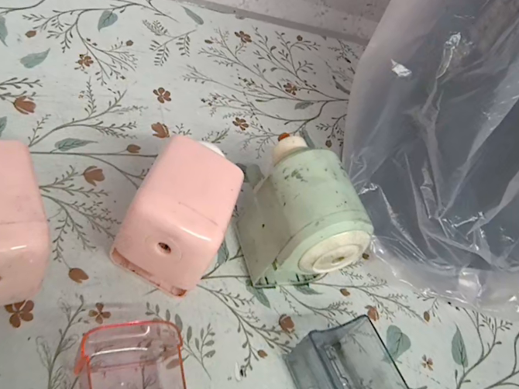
Set the gripper width for the gripped pink sharpener seen at 171,235: how wide is it in centimeters? Number only.

5.1

